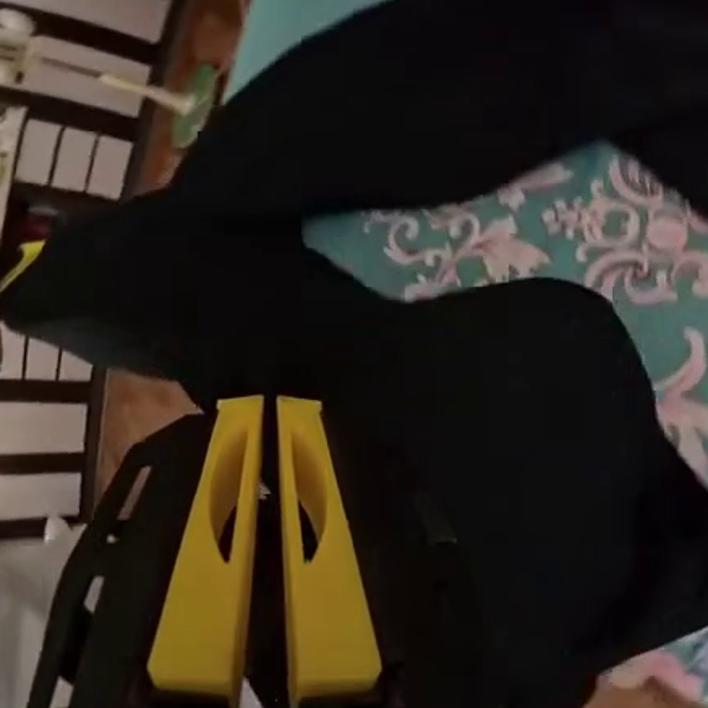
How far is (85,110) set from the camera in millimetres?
2112

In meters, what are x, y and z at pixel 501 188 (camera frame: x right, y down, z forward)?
(0.136, -0.148, 0.397)

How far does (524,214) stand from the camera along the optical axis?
0.380 m

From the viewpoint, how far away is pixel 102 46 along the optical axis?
2.045 m

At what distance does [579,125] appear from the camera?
33.3 centimetres

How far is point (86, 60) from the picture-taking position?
2.014m

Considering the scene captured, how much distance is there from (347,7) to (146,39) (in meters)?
2.470

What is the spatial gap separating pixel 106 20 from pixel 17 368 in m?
2.185

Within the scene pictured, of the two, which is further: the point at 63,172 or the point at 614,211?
the point at 63,172

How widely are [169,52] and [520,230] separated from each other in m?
2.841

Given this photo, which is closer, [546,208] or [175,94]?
[546,208]

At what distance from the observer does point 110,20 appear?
2.016 metres

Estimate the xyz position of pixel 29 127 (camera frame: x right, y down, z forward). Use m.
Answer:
(-1.687, -1.322, 1.925)

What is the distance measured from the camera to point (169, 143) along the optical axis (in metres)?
2.214

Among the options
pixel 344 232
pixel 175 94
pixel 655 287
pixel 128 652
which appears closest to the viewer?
pixel 128 652

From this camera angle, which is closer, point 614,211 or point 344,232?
point 614,211

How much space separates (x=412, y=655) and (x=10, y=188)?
9.335ft

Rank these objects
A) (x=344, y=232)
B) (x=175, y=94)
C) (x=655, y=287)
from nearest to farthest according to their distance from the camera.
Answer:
(x=655, y=287)
(x=344, y=232)
(x=175, y=94)

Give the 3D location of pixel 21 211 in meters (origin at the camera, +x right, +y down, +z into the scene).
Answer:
(-1.885, -0.905, 2.138)

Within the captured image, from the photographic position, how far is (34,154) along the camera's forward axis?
2.000 metres

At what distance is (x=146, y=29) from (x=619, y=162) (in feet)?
9.617

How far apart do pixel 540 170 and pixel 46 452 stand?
3207 millimetres

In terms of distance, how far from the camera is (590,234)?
1.118 feet
